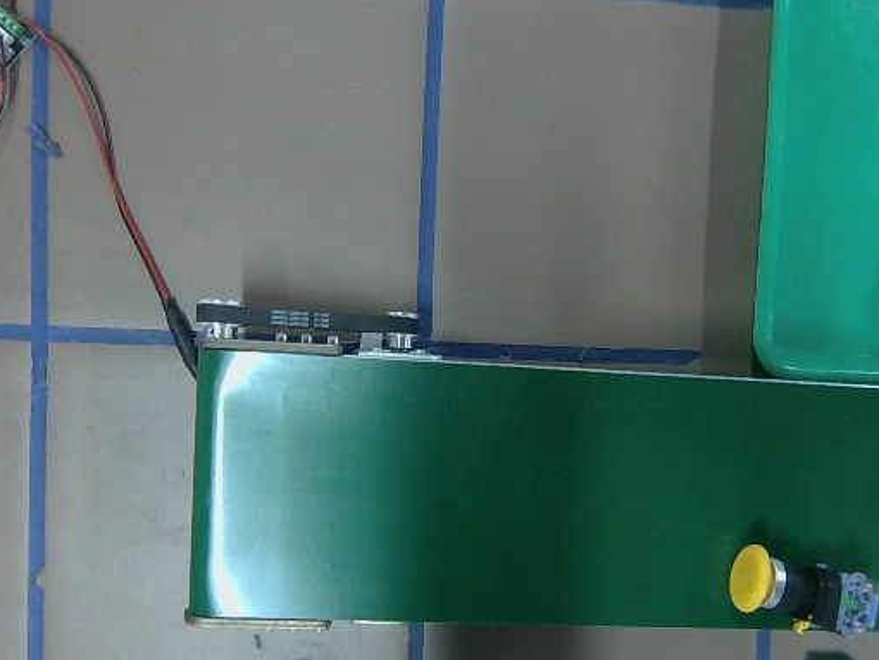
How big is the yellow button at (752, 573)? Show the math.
True size ~ 3.7 cm
Edge pixels: (752, 545), (752, 610)
Size in the image = 610 - 545 = 65 px
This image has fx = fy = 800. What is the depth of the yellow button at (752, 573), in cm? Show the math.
Depth = focal length * true size / size in the image = 800 * 3.7 / 65 = 45.5 cm
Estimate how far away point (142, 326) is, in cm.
50.5
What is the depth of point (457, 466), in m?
0.45
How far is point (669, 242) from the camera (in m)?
0.54
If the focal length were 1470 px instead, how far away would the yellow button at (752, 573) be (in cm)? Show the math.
Depth = focal length * true size / size in the image = 1470 * 3.7 / 65 = 83.7 cm
